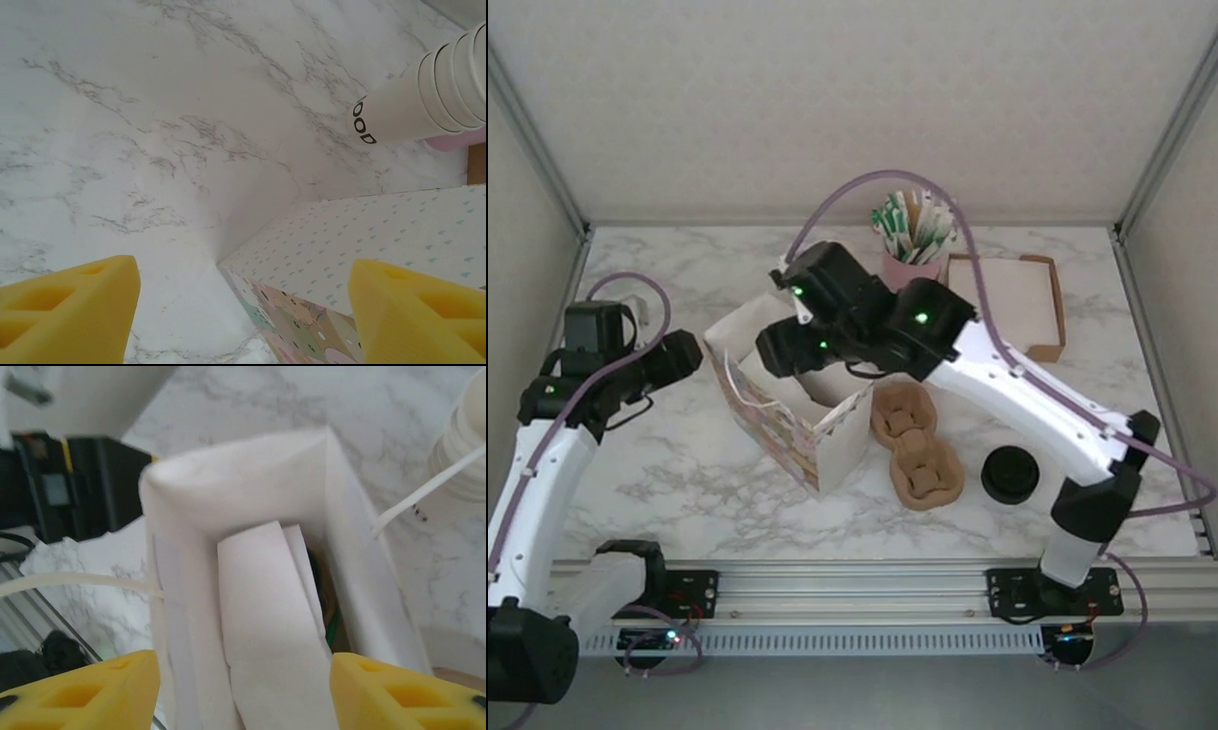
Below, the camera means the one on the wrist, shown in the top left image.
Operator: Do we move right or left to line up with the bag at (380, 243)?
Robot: right
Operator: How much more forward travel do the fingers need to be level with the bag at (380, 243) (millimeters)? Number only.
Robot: 58
